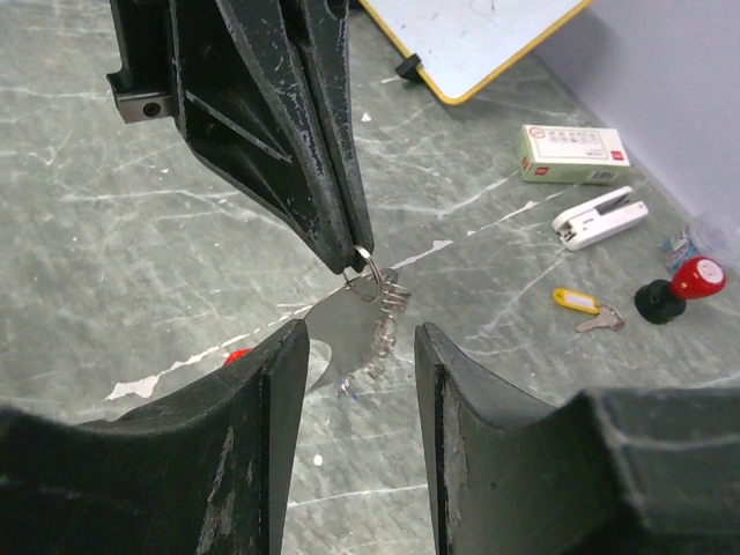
<question>If the camera stays put, does the yellow-tagged key need to go right or left to end up horizontally centred?</question>
<answer>left</answer>
<question>Name the horizontal side of the gripper, as seen in the picture, where the white stapler is.</question>
<answer>right</answer>
<question>Would the gripper fingertips overshoot the yellow-tagged key given a forward move of 0.07 metres?</question>
<answer>no</answer>
